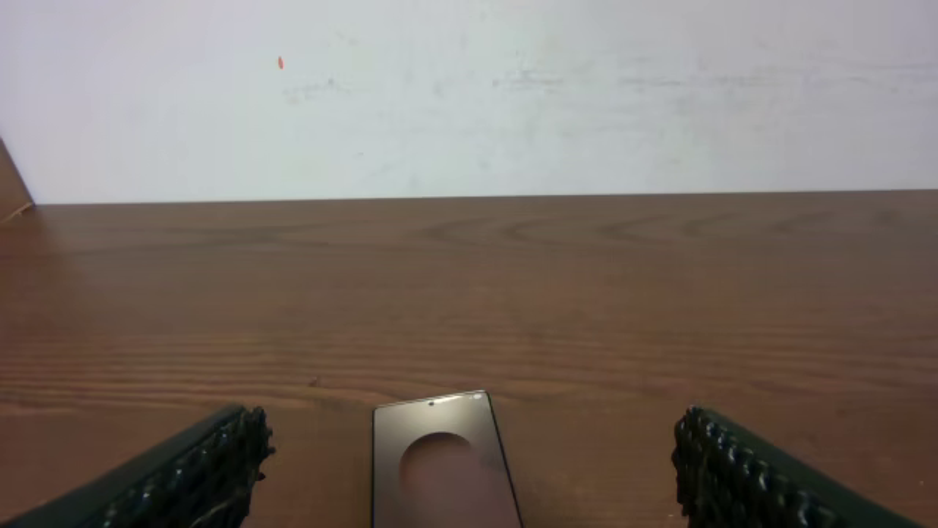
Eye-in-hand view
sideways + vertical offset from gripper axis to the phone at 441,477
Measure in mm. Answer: Move the gripper 17 mm left and 155 mm down.
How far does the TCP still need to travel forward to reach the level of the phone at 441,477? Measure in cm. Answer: Close to 11.8 cm.
